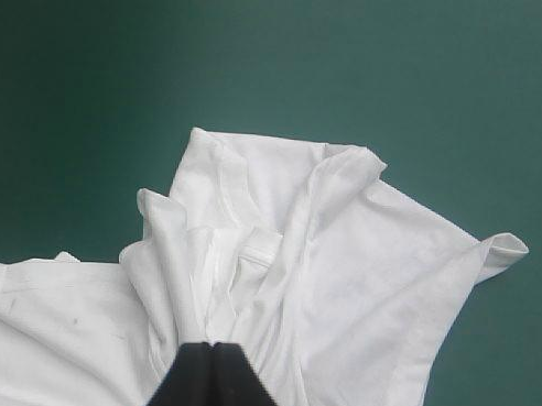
Question: What's the remaining forward stroke to the T-shirt at (316, 253)? Report lengths in cm.
Answer: 28.0

Question: How far forward, along the gripper's axis, is the sleeve at (497, 251) from the tips of the jaws? Report lengths in cm.
Answer: 26.2

Question: Does the T-shirt at (316, 253) lie left or right of the jaws?
Answer: right

Question: How far should you strafe to line up with the sleeve at (497, 251)? Report lengths in cm. Count right as positive.
Answer: +20.7

